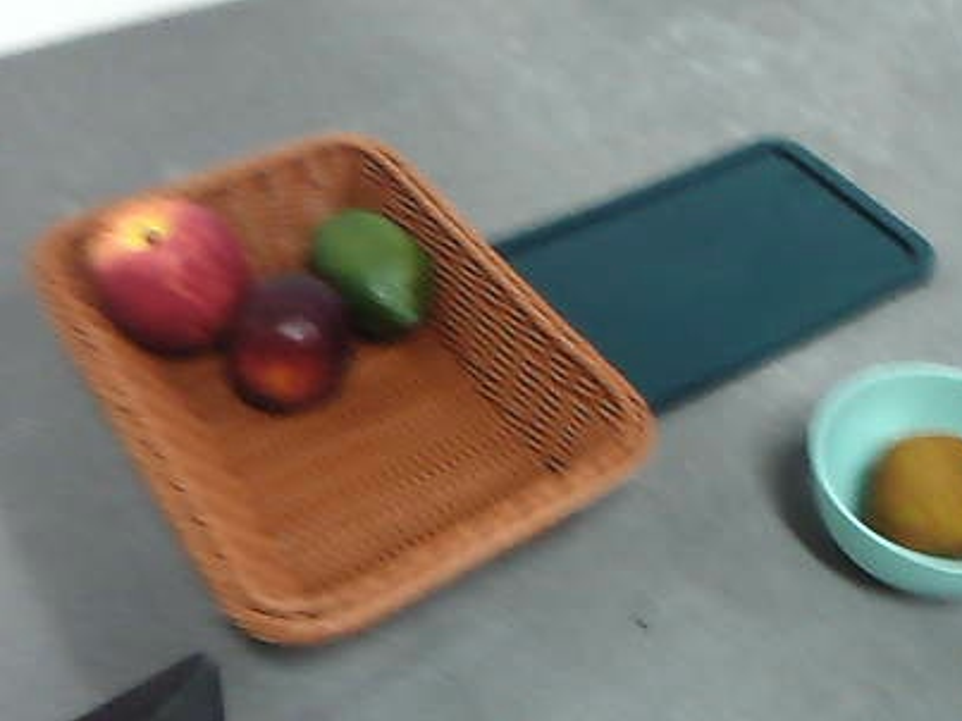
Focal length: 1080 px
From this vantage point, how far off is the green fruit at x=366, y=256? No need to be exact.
Close to 22 in.
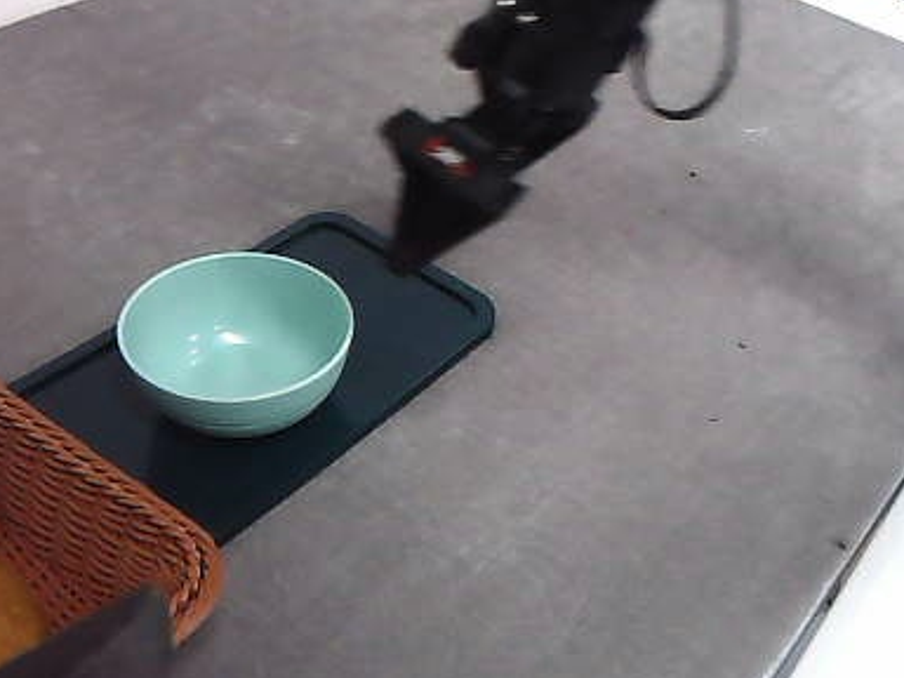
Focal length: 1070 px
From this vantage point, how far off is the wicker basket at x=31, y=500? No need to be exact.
Close to 20 in.
